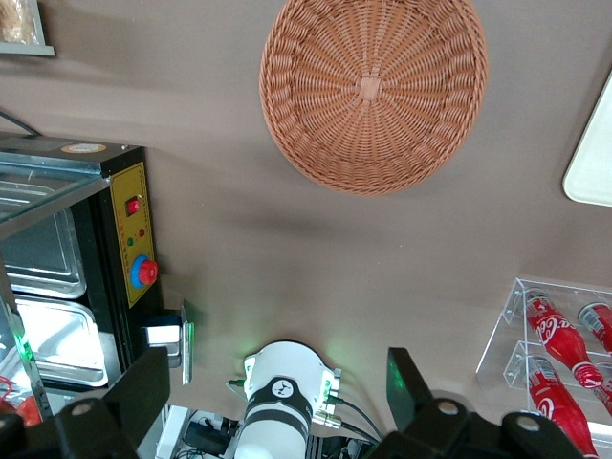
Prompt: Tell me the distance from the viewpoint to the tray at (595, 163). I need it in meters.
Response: 0.530 meters

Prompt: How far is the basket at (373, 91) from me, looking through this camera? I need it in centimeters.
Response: 51.8 centimeters

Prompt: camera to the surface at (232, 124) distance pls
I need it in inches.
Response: 22.6 inches

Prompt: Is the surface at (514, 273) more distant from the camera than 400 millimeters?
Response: yes

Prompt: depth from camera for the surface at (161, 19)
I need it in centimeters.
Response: 52.6 centimeters

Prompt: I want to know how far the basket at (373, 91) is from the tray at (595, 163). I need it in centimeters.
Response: 33.6 centimeters

